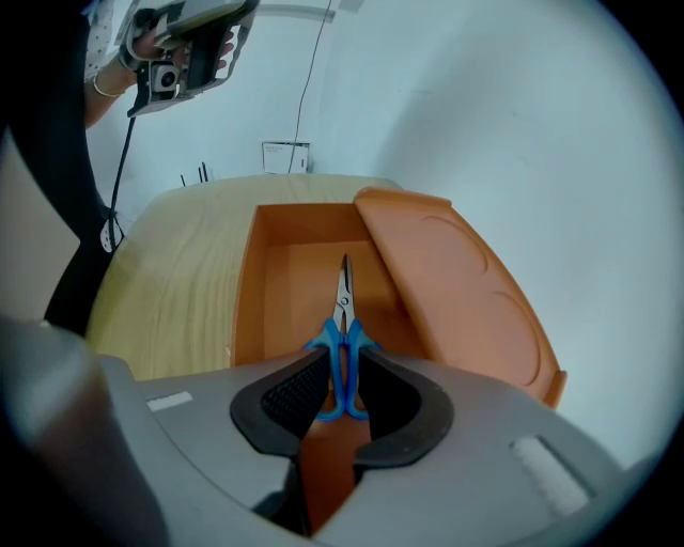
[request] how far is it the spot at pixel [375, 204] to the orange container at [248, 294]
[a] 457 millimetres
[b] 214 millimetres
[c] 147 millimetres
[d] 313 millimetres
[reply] c
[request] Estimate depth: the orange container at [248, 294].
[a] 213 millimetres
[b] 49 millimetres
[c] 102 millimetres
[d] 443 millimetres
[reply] c
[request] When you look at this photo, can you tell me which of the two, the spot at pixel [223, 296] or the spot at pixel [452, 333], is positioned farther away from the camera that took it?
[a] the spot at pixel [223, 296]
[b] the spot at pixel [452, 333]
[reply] a
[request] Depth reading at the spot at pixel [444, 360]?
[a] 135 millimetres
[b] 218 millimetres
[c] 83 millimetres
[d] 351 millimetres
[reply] c
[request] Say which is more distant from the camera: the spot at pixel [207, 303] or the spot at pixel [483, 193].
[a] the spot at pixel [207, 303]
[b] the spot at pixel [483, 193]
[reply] b
